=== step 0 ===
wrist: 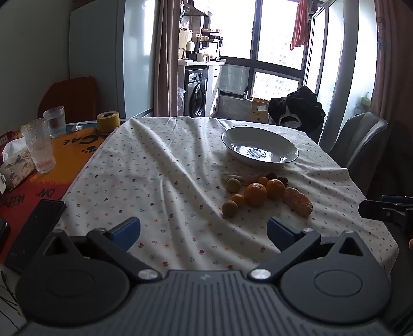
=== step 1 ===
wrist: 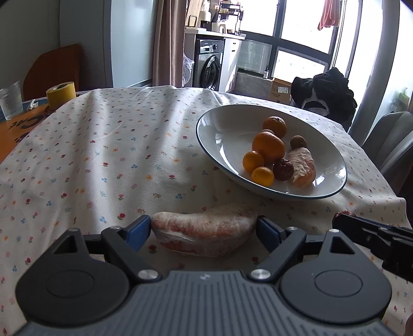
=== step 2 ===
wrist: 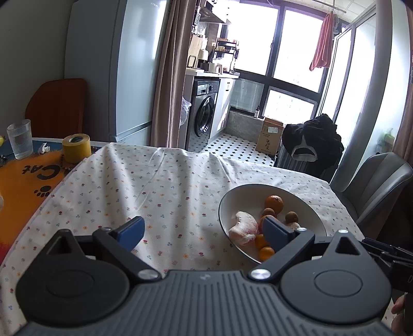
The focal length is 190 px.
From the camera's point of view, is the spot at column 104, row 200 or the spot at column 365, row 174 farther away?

the spot at column 365, row 174

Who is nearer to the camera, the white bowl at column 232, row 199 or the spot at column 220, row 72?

the white bowl at column 232, row 199

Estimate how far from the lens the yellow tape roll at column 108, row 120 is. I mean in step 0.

55.0 centimeters

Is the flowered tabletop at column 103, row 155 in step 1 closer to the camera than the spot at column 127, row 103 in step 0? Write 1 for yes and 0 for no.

1

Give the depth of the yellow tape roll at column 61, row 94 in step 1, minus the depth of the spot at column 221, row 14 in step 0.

-191.3 centimeters

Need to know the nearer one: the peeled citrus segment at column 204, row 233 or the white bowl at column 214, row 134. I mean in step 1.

the peeled citrus segment

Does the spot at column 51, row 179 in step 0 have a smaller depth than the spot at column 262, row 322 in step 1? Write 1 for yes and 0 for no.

0

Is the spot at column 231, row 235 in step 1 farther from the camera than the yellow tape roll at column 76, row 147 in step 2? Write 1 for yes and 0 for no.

0

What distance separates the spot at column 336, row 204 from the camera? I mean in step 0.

34.7 centimeters

